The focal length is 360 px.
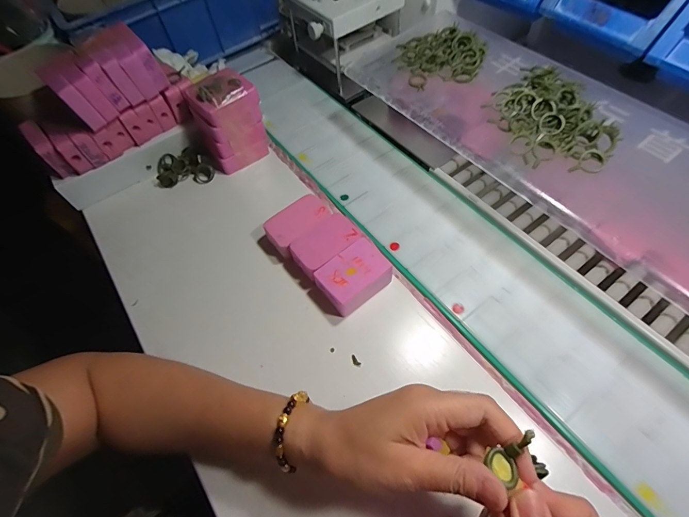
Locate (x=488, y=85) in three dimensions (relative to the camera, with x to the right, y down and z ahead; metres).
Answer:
(0.156, -0.187, 0.394)

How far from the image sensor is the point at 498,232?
1.333 ft

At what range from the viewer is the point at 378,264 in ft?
1.208

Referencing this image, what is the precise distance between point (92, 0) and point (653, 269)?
82.7 centimetres

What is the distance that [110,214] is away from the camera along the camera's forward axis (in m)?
0.492

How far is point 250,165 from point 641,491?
0.519m

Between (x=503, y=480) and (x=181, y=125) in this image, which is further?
(x=181, y=125)

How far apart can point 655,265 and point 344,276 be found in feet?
1.030

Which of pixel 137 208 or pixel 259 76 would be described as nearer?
pixel 137 208

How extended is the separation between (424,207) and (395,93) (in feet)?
0.431

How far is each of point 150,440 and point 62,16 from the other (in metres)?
0.558

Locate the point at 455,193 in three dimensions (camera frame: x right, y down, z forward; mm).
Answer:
(136, -80, 447)

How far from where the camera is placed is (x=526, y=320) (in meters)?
0.353

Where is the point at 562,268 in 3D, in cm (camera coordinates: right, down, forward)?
(23.1, 1.1, 38.6)

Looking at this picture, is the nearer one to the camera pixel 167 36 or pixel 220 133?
pixel 220 133

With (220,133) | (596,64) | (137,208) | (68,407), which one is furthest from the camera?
(596,64)

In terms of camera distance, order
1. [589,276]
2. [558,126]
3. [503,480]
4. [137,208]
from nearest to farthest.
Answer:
1. [503,480]
2. [558,126]
3. [589,276]
4. [137,208]

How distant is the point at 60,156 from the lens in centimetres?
41.7

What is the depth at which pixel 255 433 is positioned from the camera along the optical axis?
0.257m

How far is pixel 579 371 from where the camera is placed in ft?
1.064

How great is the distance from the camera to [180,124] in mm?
481

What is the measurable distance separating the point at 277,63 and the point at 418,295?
0.486 m

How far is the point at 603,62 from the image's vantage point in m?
0.568
